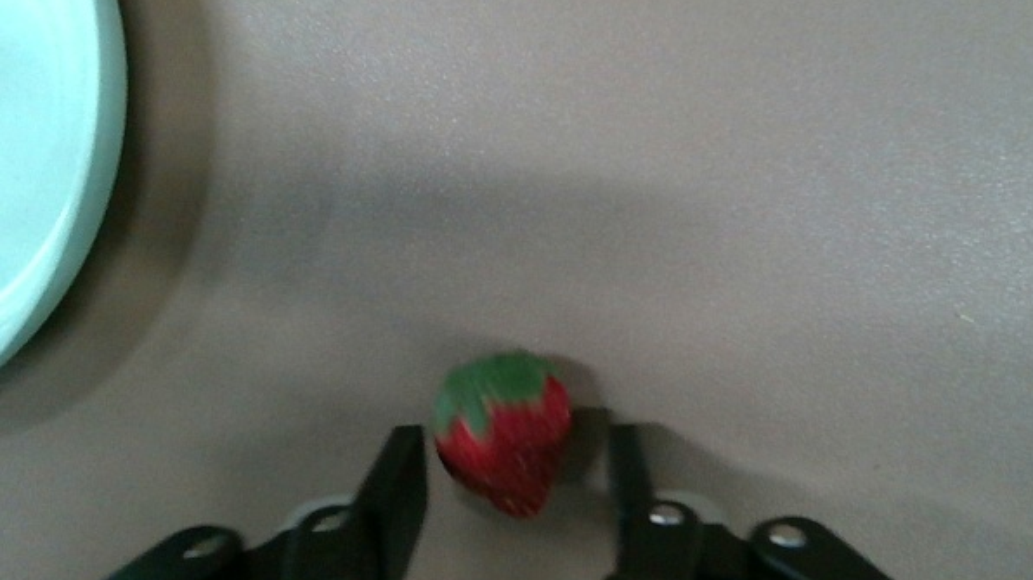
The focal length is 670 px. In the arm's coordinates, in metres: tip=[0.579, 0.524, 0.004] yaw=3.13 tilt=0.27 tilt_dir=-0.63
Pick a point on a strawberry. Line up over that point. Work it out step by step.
Strawberry: at (503, 433)
Where the gripper would land: (514, 457)
Offset right in the image ≈ 0.004 m
Offset up in the image ≈ 0.012 m
Image right, in the arm's axes = (cos(yaw), sin(yaw)) = (cos(3.13), sin(3.13)) = (-1.000, 0.012)
Image up, in the arm's axes = (-sin(yaw), cos(yaw)) = (-0.012, -1.000)
Move = offset right × image right + offset up × image up = 0.004 × (-1.000, 0.012) + 0.012 × (-0.012, -1.000) = (-0.004, -0.012) m
Target = tip + move = (0.579, 0.524) + (-0.004, -0.012) = (0.575, 0.512) m
Length of the move = √((-0.004)² + (-0.012)²) = 0.013 m
Lined up before the move (within 0.02 m)? 0.013 < 0.02, so yes
